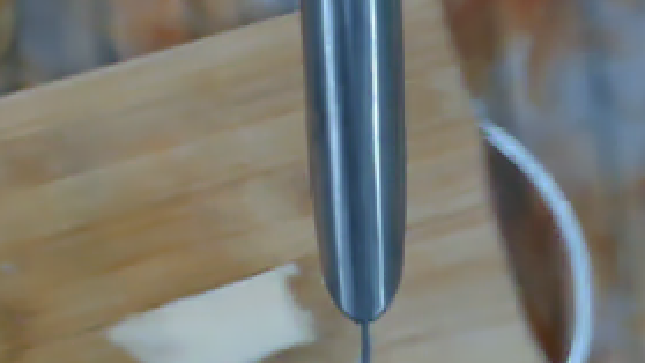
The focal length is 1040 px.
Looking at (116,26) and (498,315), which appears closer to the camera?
(498,315)

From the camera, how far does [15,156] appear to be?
428 millimetres

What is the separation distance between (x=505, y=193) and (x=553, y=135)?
0.03m

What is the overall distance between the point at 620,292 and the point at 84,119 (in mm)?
225

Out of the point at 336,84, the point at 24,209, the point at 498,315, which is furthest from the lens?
the point at 24,209

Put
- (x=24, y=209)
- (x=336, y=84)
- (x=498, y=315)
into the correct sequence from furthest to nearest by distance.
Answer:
(x=24, y=209) > (x=498, y=315) > (x=336, y=84)

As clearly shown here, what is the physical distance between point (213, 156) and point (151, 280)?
0.182ft

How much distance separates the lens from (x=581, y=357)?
409 mm

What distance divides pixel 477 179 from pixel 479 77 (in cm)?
4.5

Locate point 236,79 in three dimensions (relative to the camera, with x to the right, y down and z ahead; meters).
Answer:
(-0.034, -0.040, 0.415)

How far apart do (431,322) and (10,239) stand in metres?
0.17

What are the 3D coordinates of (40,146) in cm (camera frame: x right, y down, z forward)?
(-11.3, -1.4, 42.6)

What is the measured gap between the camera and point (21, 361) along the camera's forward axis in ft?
1.40

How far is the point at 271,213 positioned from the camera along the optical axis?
41.3 cm

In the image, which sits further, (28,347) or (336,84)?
(28,347)

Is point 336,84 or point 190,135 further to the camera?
point 190,135

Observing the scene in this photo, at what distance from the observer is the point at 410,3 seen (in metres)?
0.41

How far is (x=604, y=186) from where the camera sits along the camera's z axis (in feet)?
1.35

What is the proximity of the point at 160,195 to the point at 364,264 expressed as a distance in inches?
10.43

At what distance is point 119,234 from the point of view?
1.383 feet

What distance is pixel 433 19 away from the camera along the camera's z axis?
15.90 inches

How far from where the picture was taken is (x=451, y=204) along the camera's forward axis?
403 millimetres

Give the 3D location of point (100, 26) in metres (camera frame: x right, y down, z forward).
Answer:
(-0.093, -0.065, 0.440)
